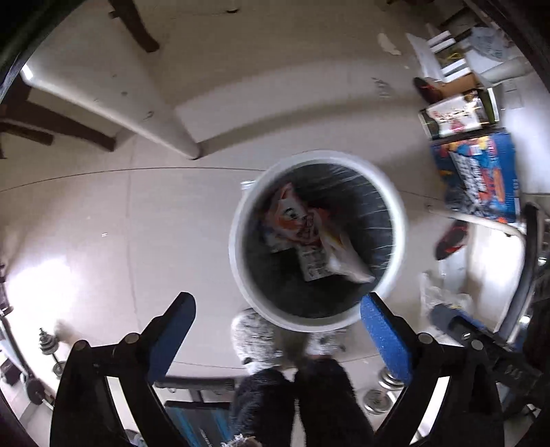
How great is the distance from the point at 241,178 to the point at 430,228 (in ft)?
2.071

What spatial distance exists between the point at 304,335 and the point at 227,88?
2.332 feet

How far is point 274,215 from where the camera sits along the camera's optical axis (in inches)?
14.98

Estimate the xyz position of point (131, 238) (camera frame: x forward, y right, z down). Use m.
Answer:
(0.476, -0.394, 0.012)

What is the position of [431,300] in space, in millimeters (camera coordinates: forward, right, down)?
(557, 541, 231)

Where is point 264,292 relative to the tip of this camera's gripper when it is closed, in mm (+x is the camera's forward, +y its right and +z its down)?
(156, -17, 47)

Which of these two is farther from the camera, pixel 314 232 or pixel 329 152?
pixel 314 232

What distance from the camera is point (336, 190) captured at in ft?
1.130

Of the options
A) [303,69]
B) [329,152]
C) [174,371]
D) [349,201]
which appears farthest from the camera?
[174,371]

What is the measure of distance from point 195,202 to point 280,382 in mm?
492

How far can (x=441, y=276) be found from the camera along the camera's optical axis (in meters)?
0.615

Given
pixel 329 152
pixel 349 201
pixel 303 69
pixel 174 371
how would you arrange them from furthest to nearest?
pixel 174 371, pixel 303 69, pixel 349 201, pixel 329 152

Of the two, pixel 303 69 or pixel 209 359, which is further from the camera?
pixel 209 359

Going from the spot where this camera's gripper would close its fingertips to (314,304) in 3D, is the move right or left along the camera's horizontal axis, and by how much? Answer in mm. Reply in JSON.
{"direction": "right", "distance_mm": 62}

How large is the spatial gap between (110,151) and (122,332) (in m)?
0.573

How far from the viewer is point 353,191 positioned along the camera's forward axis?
316 mm

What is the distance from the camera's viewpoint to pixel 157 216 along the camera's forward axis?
47.8 cm

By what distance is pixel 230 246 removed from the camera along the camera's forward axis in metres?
0.248

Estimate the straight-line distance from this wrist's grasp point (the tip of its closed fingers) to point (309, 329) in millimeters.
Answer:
176

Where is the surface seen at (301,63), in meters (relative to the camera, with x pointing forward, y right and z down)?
(0.459, 0.074, -0.498)

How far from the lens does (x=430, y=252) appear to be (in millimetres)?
597

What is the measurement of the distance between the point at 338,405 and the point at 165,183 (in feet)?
2.150

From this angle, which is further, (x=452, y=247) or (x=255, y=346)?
(x=452, y=247)

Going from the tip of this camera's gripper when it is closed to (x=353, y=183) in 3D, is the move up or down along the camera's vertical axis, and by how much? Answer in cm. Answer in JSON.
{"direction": "up", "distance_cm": 11.1}

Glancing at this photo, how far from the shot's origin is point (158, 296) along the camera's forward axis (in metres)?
0.507

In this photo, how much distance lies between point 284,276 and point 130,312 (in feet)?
1.663

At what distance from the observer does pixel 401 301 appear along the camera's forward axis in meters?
0.608
